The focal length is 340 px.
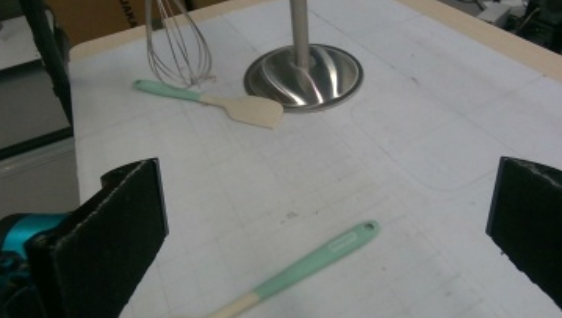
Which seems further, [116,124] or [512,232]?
[116,124]

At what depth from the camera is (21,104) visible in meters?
1.573

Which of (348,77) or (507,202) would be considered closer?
(507,202)

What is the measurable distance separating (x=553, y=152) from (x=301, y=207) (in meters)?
0.235

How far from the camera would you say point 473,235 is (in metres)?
0.254

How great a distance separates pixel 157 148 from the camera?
359 millimetres

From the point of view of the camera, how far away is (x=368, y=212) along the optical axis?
278mm

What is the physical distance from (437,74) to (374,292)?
0.281 m

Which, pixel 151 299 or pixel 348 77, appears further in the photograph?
pixel 348 77

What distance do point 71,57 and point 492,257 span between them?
608mm

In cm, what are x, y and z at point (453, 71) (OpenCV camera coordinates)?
(20.7, -10.5, 40.1)

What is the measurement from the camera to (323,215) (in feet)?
0.924

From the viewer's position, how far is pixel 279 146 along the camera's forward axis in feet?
1.121

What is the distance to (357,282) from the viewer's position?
9.45 inches

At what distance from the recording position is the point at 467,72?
395 millimetres

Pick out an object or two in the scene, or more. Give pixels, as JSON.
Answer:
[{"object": "wires", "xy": [176, 39]}]

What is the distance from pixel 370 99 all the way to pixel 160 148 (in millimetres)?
234

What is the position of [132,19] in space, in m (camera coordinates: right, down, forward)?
(-0.754, -0.708, 1.732)
